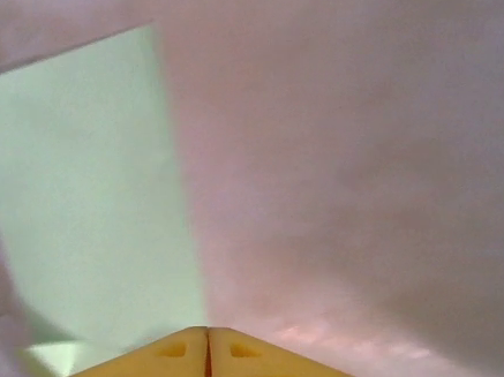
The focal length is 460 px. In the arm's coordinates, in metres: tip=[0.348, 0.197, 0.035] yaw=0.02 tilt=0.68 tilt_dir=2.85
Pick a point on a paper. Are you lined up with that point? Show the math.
Paper: pixel (87, 197)
Going straight down, the gripper lands at: (274, 298)
Error right in the picture ≈ -0.070 m
Error up in the picture ≈ 0.014 m
Picture right, in the arm's axes = (cos(yaw), sin(yaw)) = (cos(0.02), sin(0.02)) = (1.000, 0.020)
Picture up, in the arm's axes = (-sin(yaw), cos(yaw)) = (-0.020, 1.000)
Move = error right * picture right + error up * picture up = -0.070 * (1.000, 0.020) + 0.014 * (-0.020, 1.000) = (-0.070, 0.013) m
Goal = tip + move = (0.348, 0.197) + (-0.070, 0.013) = (0.278, 0.210) m
Length of the move = sqrt((-0.070)^2 + 0.013^2) = 0.071 m
Lined up (within 0.02 m)? 0.071 >= 0.02, so no
